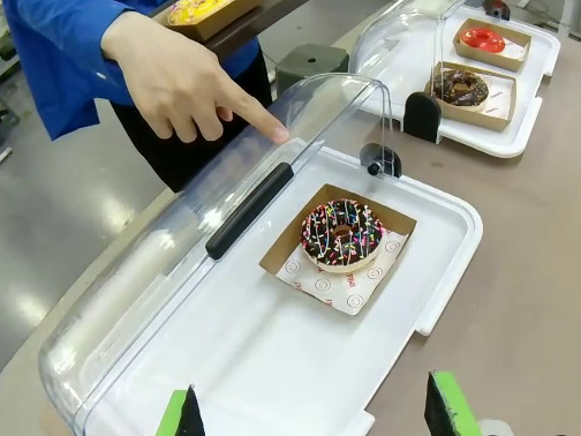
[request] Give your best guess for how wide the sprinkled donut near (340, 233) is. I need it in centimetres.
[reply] The span of the sprinkled donut near (340, 233) from edge to edge is 9.2 centimetres.
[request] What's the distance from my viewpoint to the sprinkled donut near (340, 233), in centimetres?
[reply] The sprinkled donut near (340, 233) has a depth from the camera of 48.8 centimetres.
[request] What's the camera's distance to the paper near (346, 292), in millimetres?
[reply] The camera sees the paper near (346, 292) at a depth of 463 millimetres.
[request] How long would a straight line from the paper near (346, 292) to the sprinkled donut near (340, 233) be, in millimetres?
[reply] As the crow flies, the paper near (346, 292) to the sprinkled donut near (340, 233) is 72 millimetres.
